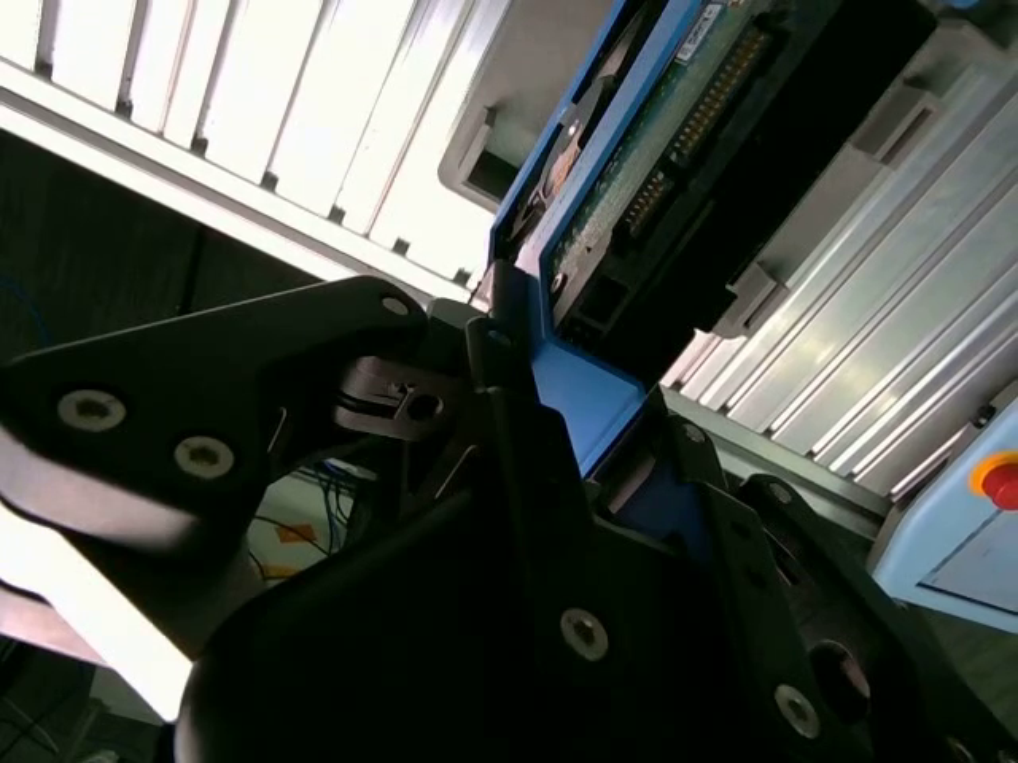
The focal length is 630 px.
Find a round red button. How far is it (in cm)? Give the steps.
Pixel: (1002, 477)
Edge pixels: (999, 466), (999, 507)
Apparent span = 507 - 466 = 41 px
Real span: about 2.6 cm
Depth = focal length * real span / apparent span = 630 * 2.6 / 41 = 40.0 cm
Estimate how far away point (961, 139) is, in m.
0.329
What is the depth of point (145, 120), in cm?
32.9
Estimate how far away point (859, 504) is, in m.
0.472
